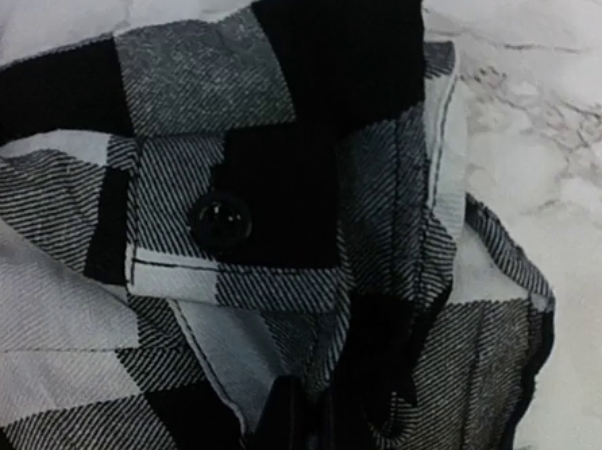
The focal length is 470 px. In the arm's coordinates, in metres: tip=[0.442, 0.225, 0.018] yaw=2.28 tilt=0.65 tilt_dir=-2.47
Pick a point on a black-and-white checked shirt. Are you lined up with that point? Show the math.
Black-and-white checked shirt: pixel (68, 340)
Going straight down, the gripper lands at: (297, 396)
Offset right in the image: about -0.052 m
Offset up in the image: about 0.012 m
Image right, in the arm's axes = (cos(yaw), sin(yaw)) = (cos(2.28), sin(2.28)) = (-0.651, 0.759)
Image up, in the arm's axes = (-sin(yaw), cos(yaw)) = (-0.759, -0.651)
Move = offset right * image right + offset up * image up = -0.052 * (-0.651, 0.759) + 0.012 * (-0.759, -0.651) = (0.025, -0.047) m
Target = tip + move = (0.442, 0.225) + (0.025, -0.047) = (0.467, 0.178) m
Distance to move = sqrt(0.025^2 + (-0.047)^2) = 0.053 m
Lined up (within 0.02 m)? 0.053 >= 0.02, so no
